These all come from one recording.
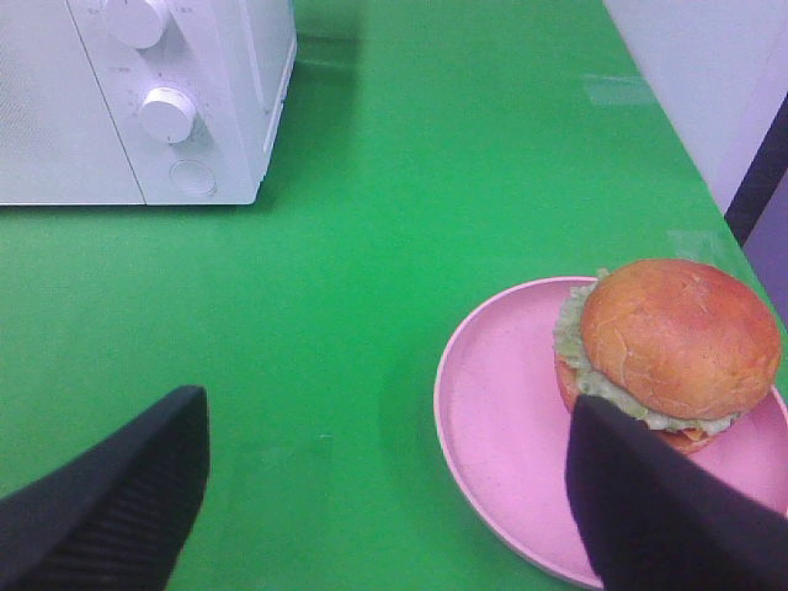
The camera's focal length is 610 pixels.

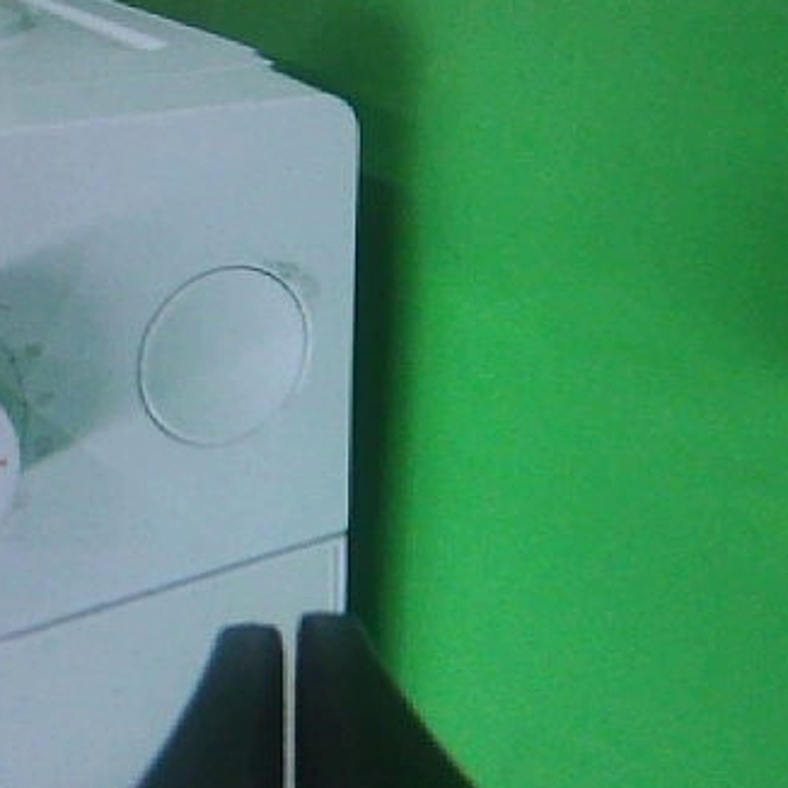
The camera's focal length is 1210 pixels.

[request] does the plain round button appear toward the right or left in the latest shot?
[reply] Left.
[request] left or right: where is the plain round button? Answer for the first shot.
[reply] Left.
